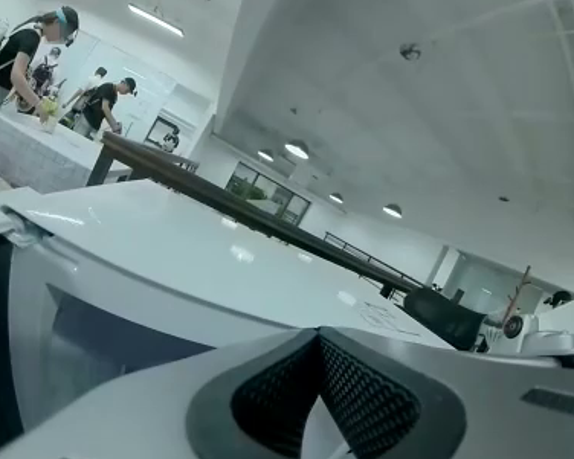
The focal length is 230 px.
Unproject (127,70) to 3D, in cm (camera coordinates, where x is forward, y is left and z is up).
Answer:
(322.5, 294.1, 279.1)

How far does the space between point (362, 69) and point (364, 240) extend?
356.4 centimetres

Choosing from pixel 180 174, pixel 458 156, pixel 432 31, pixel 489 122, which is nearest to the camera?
pixel 180 174

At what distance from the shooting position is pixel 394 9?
4.555 ft

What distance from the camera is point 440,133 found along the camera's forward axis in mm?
2460

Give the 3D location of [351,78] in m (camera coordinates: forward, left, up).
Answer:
(2.471, -0.781, 1.891)

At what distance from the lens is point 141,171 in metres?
0.71

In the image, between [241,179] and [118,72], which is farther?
[241,179]

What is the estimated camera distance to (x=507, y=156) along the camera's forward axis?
2031 millimetres

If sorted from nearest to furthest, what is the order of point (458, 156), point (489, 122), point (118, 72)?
point (489, 122), point (458, 156), point (118, 72)

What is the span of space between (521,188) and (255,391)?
4.01 meters

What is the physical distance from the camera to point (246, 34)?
1.53 meters

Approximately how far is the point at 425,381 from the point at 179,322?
0.11 meters

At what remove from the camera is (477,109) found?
1.80 metres

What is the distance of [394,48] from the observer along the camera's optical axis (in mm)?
1768

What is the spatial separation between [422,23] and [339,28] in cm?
86.2

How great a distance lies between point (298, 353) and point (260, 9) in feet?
6.27

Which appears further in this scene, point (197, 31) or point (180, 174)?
point (197, 31)

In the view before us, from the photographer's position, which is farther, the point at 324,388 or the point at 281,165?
the point at 281,165

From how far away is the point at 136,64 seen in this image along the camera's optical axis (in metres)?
3.26

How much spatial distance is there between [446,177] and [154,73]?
5451 mm

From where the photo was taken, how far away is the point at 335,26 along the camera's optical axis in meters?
1.88

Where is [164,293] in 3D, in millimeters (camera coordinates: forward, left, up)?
(107, 61, -32)
